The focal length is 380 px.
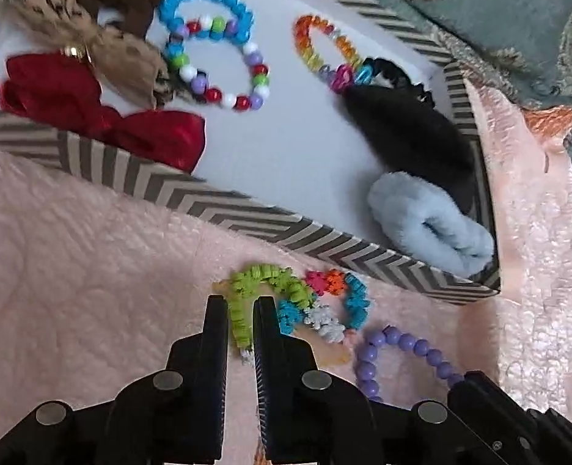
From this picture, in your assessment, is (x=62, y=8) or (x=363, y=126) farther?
(x=363, y=126)

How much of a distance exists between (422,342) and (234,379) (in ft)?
0.374

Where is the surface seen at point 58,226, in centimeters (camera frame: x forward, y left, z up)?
(13.8, 9.5, 0.2)

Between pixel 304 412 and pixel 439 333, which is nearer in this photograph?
pixel 304 412

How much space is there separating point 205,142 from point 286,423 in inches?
5.81

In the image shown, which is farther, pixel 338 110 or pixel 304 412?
pixel 338 110

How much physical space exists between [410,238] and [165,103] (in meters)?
0.145

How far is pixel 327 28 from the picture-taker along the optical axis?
27.0cm

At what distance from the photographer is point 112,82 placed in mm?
166

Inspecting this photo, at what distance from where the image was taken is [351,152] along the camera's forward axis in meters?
0.234

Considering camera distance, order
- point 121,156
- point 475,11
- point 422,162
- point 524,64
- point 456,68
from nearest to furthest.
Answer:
1. point 121,156
2. point 422,162
3. point 456,68
4. point 475,11
5. point 524,64

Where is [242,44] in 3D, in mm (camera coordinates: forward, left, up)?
(218, 25, 120)

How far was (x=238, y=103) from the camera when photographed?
0.653 feet

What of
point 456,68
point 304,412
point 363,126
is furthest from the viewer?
point 456,68

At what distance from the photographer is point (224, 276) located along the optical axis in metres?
0.167

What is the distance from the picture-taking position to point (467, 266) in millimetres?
210

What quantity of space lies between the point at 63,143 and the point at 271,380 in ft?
0.370

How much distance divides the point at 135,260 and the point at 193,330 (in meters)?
0.038

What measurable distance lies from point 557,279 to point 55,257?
1.457ft

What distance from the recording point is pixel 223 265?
0.554 ft

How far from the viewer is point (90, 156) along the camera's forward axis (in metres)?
0.130

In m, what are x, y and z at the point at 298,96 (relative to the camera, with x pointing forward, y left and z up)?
(0.231, -0.009, 0.086)

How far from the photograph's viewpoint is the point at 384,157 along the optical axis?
0.792ft
